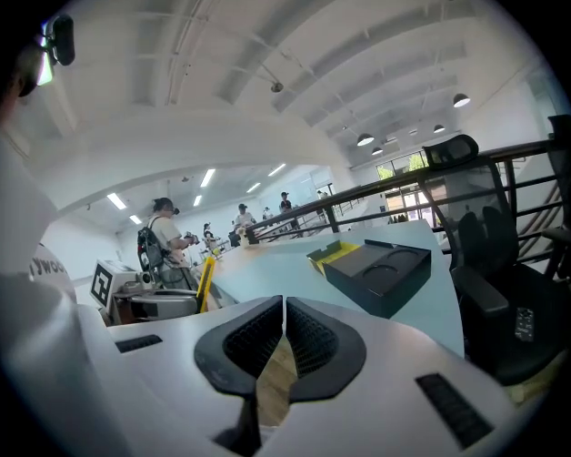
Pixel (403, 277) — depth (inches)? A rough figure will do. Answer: Roughly 9 in from the viewpoint.
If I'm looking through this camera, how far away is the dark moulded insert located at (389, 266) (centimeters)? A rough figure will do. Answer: Roughly 28 cm from the viewpoint.
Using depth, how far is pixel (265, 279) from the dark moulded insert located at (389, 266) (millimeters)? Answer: Approximately 540 mm.
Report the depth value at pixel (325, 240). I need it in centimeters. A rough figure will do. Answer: I'd estimate 90 cm.
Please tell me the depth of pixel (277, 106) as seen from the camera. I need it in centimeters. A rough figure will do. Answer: Around 286 cm.
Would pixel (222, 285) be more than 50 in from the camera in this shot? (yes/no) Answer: no
